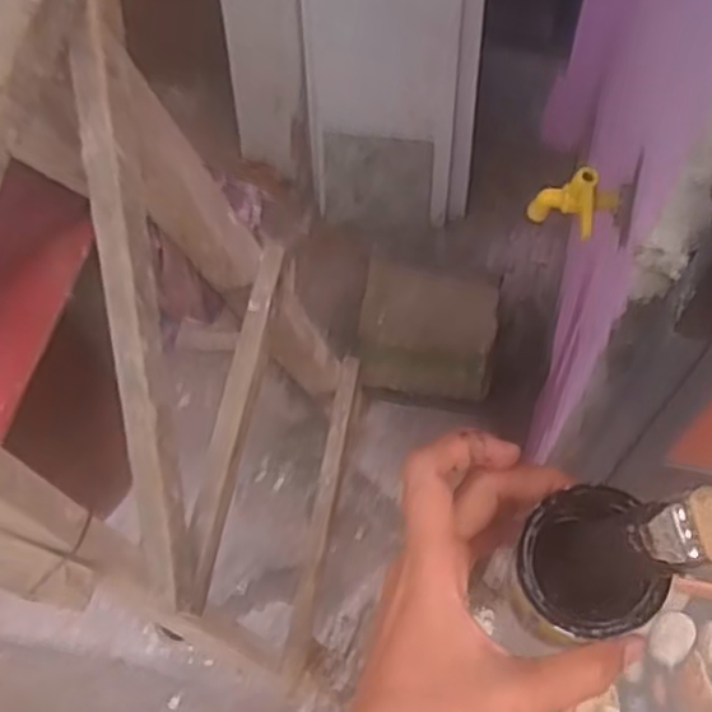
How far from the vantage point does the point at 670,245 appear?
593 mm

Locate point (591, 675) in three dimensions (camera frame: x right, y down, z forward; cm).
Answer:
(8.6, 11.6, 29.1)

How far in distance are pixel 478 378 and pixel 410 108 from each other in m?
0.51

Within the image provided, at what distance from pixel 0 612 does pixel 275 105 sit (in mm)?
1018

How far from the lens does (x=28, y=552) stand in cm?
71.9

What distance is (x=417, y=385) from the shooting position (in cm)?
147.2

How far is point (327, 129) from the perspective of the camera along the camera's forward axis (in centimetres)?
160.5

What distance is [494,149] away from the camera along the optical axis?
5.340ft

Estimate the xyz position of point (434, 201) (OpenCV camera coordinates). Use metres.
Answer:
(0.156, -0.292, 1.659)

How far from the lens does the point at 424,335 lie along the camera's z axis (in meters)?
1.45

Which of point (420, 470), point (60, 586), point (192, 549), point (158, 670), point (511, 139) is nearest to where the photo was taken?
point (420, 470)

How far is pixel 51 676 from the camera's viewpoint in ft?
4.51

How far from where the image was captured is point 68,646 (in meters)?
1.47

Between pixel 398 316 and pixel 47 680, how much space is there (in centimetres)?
82.4

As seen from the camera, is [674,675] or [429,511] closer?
[429,511]

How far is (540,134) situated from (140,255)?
3.619 ft

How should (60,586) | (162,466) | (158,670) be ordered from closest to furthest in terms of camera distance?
(60,586) → (162,466) → (158,670)

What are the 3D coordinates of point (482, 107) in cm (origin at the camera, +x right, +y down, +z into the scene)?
(23.1, -44.3, 156.4)

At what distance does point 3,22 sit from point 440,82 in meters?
1.03

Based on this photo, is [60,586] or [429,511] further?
[60,586]

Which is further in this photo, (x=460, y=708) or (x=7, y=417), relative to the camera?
(x=7, y=417)

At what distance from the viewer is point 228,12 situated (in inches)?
60.69

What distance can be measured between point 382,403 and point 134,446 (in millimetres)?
790
